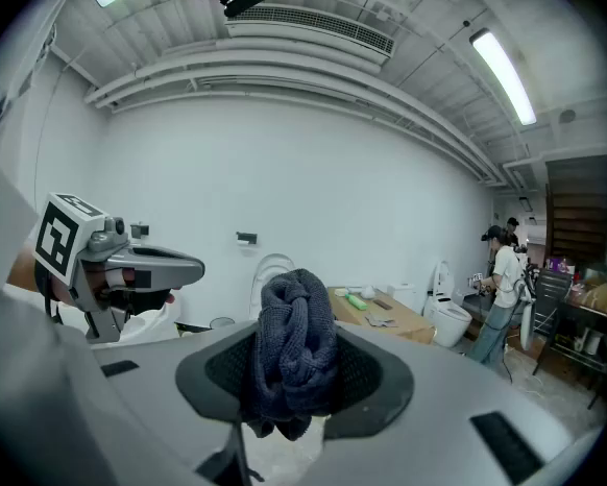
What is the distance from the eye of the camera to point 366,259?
1.561 metres

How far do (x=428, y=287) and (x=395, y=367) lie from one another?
247.9 cm

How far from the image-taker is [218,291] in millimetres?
1305

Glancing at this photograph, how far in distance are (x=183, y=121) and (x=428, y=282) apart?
341.0 cm

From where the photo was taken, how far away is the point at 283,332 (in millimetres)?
78

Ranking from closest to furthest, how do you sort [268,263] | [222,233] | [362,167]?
[268,263]
[222,233]
[362,167]

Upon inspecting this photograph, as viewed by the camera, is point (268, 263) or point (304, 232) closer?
point (268, 263)

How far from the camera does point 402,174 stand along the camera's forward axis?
5.166ft

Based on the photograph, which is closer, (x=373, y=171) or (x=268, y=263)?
(x=268, y=263)

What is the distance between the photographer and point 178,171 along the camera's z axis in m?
1.135

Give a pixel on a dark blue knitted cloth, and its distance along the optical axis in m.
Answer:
(295, 340), 0.075 m

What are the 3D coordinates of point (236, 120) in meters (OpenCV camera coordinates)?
(-0.625, -1.164, 1.193)

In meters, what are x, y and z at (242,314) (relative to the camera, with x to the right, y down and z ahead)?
(-0.579, 0.686, 1.369)

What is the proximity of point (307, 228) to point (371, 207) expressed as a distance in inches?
28.16

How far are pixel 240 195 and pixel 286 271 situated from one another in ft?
2.510

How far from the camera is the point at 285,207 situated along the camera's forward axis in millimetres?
1363

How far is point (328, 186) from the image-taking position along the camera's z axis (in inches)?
55.97

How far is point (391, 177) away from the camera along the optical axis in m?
1.549
